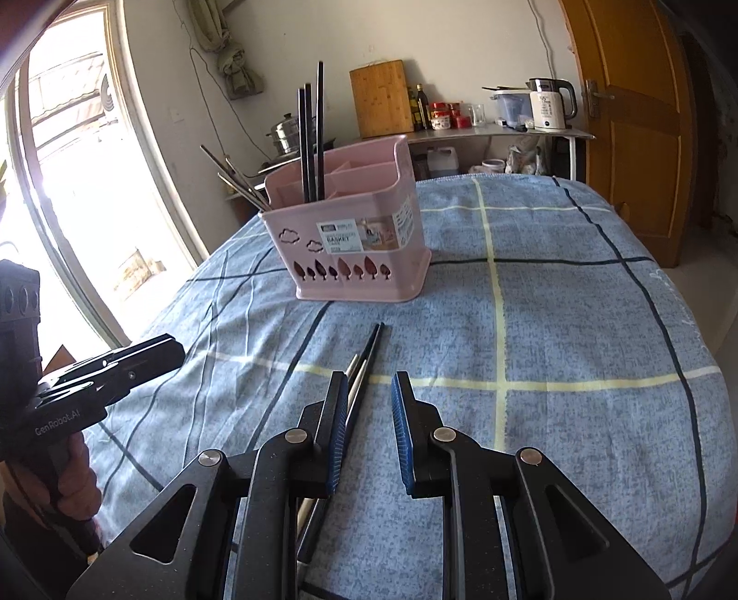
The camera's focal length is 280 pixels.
Prompt: From the camera's point of view, how much farther is the spot at column 175, row 112 than the pink basket @ column 360, row 249 (cm)?
Response: 67.4

Prompt: From the camera's point of view, how much farther is the spot at column 514, row 134 than the spot at column 428, row 337 (cm)?
Response: 61.3

Prompt: From the camera's point of view, how much farther is the checked tablecloth @ column 577, row 323 than the spot at column 579, row 416 (cm)?
Response: 4.8

Prompt: From the camera's point of view, how much farther is the spot at column 309, row 230 than the spot at column 467, row 340 (cm)?
Response: 4.4

Prompt: For this image, determine the depth of the spot at column 450, row 334. Report lengths in cm.
Response: 21.8

